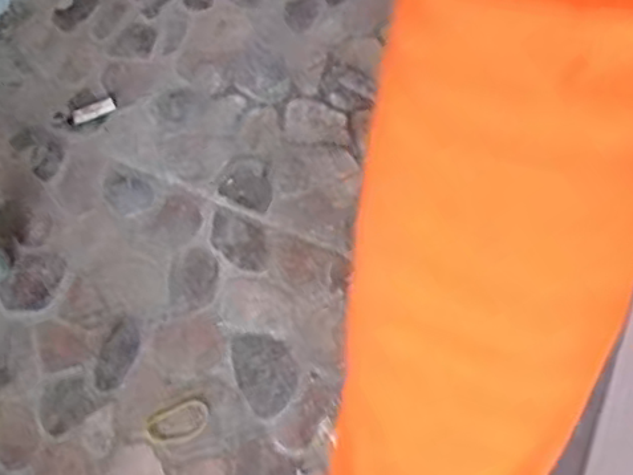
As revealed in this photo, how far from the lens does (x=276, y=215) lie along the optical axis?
519 mm

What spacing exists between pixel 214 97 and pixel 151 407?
22.7 cm

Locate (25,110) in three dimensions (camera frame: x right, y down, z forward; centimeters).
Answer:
(-20.6, -9.0, 54.9)

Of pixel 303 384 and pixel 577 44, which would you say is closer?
pixel 577 44

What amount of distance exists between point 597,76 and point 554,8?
0.077ft

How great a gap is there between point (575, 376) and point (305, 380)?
0.252 meters

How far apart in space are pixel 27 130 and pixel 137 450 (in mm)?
240

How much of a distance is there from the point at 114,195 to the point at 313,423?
20.2 cm

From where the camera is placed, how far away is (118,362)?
18.68 inches

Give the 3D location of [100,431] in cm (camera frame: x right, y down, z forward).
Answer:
(-12.7, 11.4, 45.6)

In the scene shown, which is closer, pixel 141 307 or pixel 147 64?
pixel 141 307

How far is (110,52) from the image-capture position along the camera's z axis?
0.574 metres

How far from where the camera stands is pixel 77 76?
0.559 metres

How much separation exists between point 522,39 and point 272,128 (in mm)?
359

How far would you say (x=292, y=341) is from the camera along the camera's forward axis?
0.479 metres

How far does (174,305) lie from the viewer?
491 millimetres

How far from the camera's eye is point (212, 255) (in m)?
0.507

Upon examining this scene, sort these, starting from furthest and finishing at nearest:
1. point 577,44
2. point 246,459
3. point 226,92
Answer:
point 226,92 → point 246,459 → point 577,44

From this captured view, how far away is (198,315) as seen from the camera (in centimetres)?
48.9

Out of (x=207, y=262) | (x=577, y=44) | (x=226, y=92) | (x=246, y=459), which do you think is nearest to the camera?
(x=577, y=44)

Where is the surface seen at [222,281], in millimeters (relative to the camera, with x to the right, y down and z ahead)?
(-60, 28, 499)

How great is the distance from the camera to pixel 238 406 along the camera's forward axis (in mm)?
462
